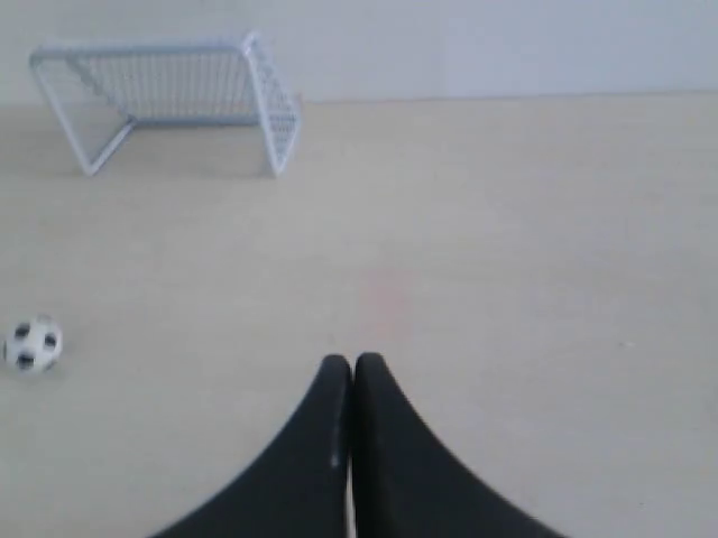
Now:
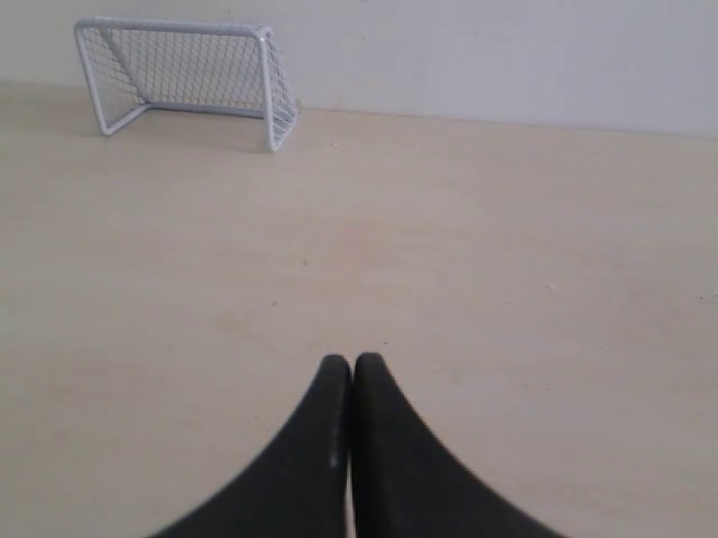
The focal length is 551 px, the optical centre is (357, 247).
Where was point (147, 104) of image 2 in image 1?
[131, 122]
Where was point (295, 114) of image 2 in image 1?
[297, 117]
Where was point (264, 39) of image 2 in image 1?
[248, 51]
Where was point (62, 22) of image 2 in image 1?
[22, 40]
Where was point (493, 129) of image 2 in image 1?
[525, 107]
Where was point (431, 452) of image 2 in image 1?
on the gripper
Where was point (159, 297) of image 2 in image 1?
[171, 401]
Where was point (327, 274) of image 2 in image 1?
[357, 346]
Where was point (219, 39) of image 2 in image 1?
[198, 44]
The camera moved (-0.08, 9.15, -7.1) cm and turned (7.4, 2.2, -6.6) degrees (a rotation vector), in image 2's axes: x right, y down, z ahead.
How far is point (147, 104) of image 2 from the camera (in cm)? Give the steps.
Match in image 1: (131, 122)
Lens distortion: small
Corrected for the turn = (131, 122) rotated by (-7.4, -2.2, 6.6) degrees = (123, 168)
Disparity in y = 168 - 104 = 64 px
Pixels from centre = 168 - 247 = -79 px
Depth = (focal length · move down - pixels from centre · move ahead) / disparity = (551 · 9.15 - (-79) · (-7.1)) / 64 = (5041.65 - 560.9) / 64 = 4480.75 / 64 = 70.0 cm
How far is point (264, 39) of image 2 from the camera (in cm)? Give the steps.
Match in image 1: (248, 51)
Lens distortion: small
Corrected for the turn = (248, 51) rotated by (-7.4, -2.2, 6.6) degrees = (249, 115)
Disparity in y = 115 - 39 = 76 px
Pixels from centre = 115 - 247 = -132 px
Depth = (focal length · move down - pixels from centre · move ahead) / disparity = (551 · 9.15 - (-132) · (-7.1)) / 76 = (5041.65 - 937.2) / 76 = 4104.45 / 76 = 54.0 cm
